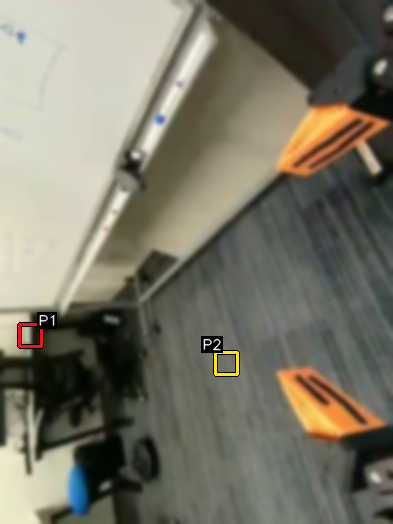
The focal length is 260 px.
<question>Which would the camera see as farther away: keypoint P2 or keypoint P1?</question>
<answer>keypoint P1</answer>
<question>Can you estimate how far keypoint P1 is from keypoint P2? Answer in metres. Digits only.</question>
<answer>2.04</answer>
